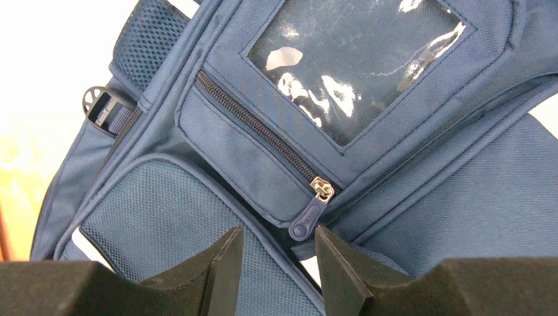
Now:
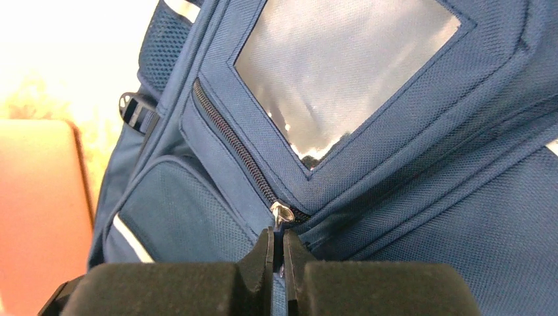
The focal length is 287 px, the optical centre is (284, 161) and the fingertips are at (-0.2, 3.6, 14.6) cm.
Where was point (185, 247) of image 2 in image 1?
[169, 257]
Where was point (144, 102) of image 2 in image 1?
[119, 97]
